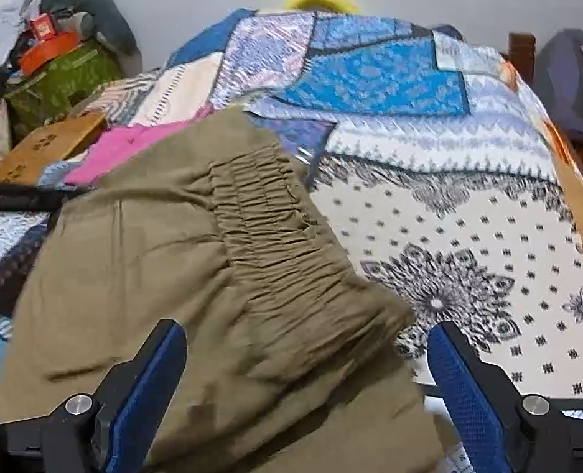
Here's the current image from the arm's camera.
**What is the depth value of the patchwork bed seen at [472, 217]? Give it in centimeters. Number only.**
27.8

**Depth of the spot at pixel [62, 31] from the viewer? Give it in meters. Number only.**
1.319

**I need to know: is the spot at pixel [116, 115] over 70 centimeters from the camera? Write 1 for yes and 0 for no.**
1

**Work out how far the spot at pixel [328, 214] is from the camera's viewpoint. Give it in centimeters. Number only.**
29.7

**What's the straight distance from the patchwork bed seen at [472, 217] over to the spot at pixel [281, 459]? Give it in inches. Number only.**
9.0

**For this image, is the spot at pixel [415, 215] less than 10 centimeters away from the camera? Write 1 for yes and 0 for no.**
0

